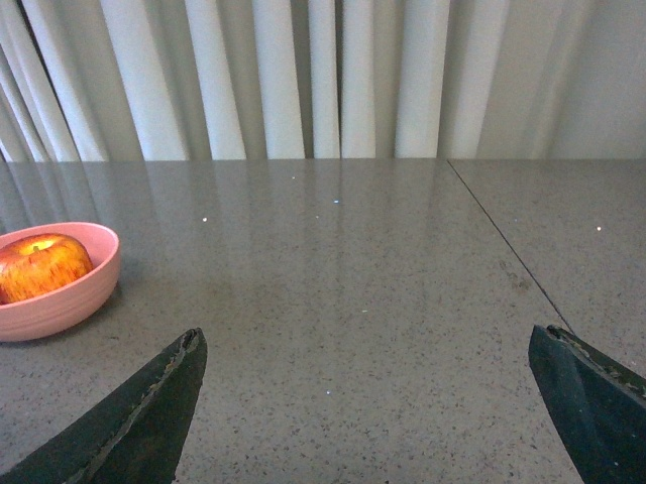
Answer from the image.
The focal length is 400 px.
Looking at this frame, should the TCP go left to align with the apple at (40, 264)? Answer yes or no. yes
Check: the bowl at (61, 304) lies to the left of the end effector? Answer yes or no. yes
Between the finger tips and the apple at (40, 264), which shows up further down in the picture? the finger tips
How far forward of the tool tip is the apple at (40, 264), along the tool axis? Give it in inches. 7.3
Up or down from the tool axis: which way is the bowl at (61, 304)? down
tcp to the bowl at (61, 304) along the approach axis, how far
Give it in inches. 6.0
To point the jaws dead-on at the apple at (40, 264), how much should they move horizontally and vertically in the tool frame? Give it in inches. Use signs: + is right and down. -9.0, 3.9
